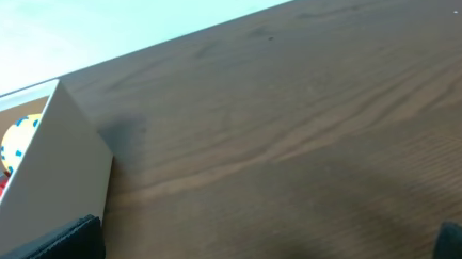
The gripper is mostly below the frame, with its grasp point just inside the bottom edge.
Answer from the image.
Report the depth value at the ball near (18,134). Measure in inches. 11.3 inches.
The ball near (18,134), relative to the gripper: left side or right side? Left.
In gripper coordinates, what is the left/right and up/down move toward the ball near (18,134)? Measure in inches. 8.1 inches to the left, 2.3 inches down.
